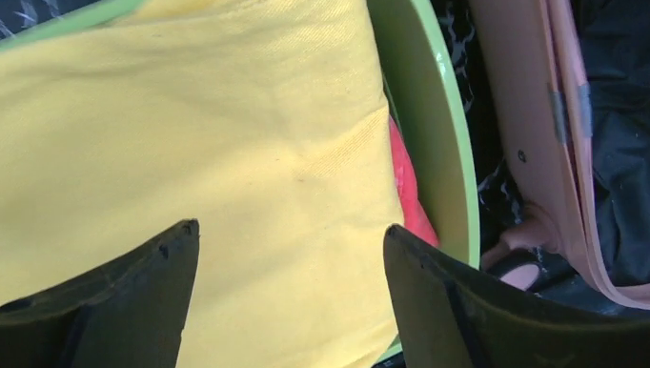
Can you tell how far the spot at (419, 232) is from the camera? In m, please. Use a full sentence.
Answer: The estimated depth of the spot at (419, 232) from the camera is 0.287 meters.
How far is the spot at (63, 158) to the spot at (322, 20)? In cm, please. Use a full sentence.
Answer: The actual distance between the spot at (63, 158) and the spot at (322, 20) is close to 13.2 centimeters.
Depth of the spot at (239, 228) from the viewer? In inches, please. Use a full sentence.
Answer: The spot at (239, 228) is at a depth of 8.8 inches.
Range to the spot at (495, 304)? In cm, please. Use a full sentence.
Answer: Seen from the camera, the spot at (495, 304) lies at a depth of 7.7 centimeters.
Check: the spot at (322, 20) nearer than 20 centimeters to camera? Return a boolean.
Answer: True
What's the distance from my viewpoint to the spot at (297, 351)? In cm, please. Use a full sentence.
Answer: The spot at (297, 351) is at a depth of 26.3 centimeters.
